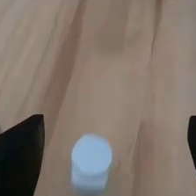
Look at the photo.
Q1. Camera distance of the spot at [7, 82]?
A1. About 413 mm

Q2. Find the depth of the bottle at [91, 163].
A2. About 277 mm

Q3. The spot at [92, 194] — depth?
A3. About 339 mm

